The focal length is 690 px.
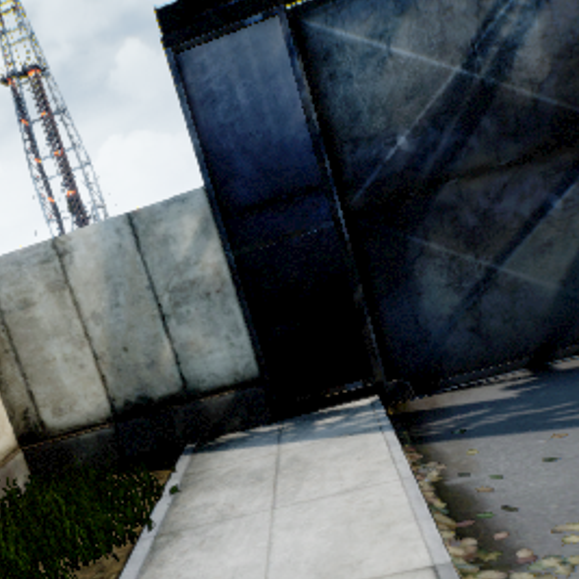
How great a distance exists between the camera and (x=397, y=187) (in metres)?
10.2

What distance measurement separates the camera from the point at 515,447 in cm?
766

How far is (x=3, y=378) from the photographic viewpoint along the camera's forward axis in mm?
10427

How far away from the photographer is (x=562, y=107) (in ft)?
33.2

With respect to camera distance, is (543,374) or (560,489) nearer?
(560,489)

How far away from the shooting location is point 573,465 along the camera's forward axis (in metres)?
6.89

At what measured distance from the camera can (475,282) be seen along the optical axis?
10289 millimetres

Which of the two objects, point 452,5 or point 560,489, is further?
point 452,5

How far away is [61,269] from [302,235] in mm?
3619

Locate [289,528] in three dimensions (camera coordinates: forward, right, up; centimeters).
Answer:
(653, -1, -233)

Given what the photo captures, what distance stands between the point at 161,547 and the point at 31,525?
2.40m

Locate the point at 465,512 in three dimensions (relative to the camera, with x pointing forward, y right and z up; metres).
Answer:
(6.42, 1.58, -2.08)

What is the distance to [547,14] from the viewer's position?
10.0 m

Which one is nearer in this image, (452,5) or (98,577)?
(98,577)

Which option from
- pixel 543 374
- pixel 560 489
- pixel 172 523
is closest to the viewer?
pixel 560 489

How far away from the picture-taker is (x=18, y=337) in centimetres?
1036

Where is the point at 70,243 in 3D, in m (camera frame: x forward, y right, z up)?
(10.23, -3.31, 0.65)

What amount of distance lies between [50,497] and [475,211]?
273 inches

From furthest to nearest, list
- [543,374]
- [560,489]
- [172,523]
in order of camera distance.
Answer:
[543,374] → [172,523] → [560,489]

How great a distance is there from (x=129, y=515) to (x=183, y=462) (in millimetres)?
1757

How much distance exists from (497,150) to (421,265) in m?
1.76

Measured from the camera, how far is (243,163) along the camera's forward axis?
10.1 m

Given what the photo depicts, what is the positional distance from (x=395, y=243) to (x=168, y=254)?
3.26 metres
